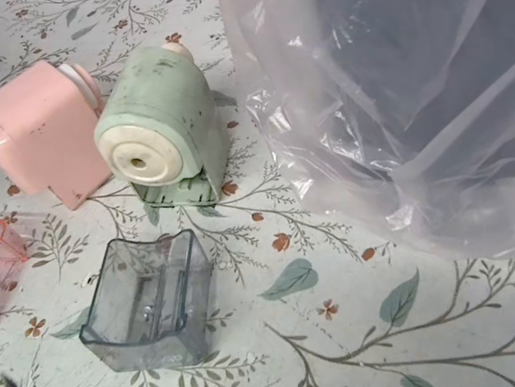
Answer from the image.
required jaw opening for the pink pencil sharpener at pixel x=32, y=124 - 0.08 m
